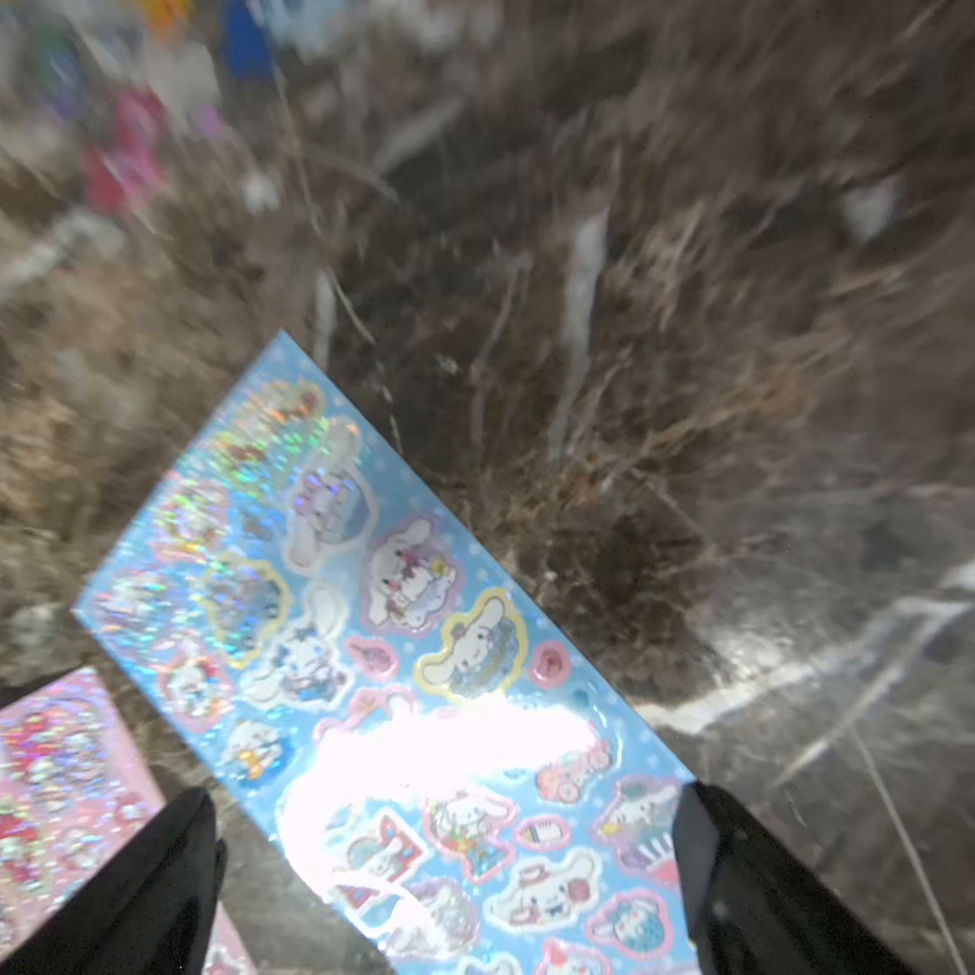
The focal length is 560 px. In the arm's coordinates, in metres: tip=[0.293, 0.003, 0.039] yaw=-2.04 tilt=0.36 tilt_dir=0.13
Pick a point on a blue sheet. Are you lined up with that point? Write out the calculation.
Blue sheet: at (345, 596)
Spot straight below the gripper: (476, 709)
Gap right in the image: about -0.029 m
Gap up in the image: about 0.022 m
Image right, in the arm's axes = (cos(yaw), sin(yaw)) = (cos(-2.04), sin(-2.04)) = (-0.452, -0.892)
Image up, in the arm's axes = (-sin(yaw), cos(yaw)) = (0.892, -0.452)
Move = gap right * image right + gap up * image up = -0.029 * (-0.452, -0.892) + 0.022 * (0.892, -0.452) = (0.033, 0.016) m
Goal = tip + move = (0.293, 0.003) + (0.033, 0.016) = (0.326, 0.019) m
Distance to move = sqrt(0.033^2 + 0.016^2) = 0.037 m
Lined up (within 0.02 m)? 0.037 >= 0.02, so no
